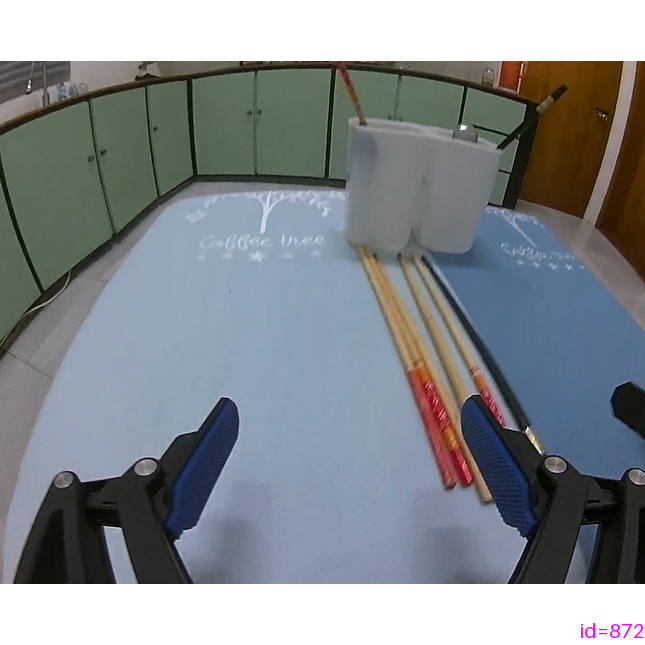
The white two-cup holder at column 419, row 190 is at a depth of 27.4 cm.
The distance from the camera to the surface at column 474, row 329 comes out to 23.3 cm.
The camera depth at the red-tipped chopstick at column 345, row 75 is 20.5 cm.
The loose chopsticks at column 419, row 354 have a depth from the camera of 20.9 cm.
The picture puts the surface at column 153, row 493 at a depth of 6.5 cm.
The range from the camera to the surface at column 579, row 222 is 190.3 cm.
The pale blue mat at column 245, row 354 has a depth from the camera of 21.1 cm.
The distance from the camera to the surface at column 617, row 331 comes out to 23.2 cm.
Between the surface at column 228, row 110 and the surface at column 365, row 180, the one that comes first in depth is the surface at column 365, row 180.
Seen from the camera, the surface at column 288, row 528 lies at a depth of 13.0 cm.
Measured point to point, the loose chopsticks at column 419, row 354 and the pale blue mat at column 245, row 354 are 11.6 cm apart.
